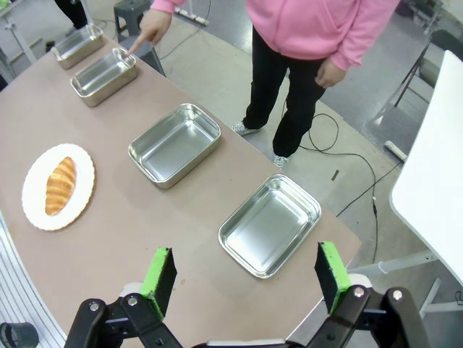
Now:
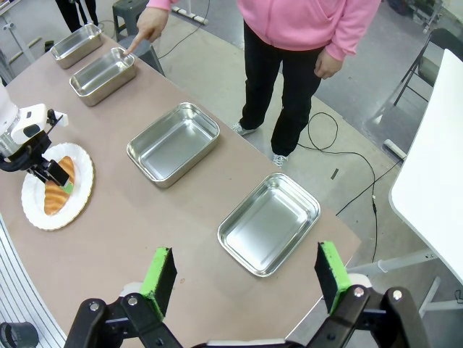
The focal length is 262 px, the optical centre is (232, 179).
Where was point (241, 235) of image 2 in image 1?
[241, 236]
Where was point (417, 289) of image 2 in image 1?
[418, 290]
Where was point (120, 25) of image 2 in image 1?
[121, 25]
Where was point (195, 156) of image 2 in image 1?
[196, 157]
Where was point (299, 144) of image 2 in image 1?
[300, 146]
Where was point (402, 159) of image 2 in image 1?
[403, 161]
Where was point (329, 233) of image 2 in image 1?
[329, 234]
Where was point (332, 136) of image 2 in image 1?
[333, 137]
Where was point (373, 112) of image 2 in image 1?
[374, 113]
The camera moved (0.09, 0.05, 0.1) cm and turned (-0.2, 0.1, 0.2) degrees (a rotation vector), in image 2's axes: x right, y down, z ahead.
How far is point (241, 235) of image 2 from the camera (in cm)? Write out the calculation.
Match in image 1: (241, 236)
Lens distortion: small
Corrected for the turn = (241, 236) rotated by (0.2, -0.1, -0.2) degrees = (241, 235)
Disparity in x = 241 − 241 = 0 px, too small to triangulate
Estimated depth ≈ 51.0 cm
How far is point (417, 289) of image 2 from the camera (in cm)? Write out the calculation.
Match in image 1: (418, 290)
Lens distortion: too large to triangulate
Estimated depth ≈ 126.7 cm
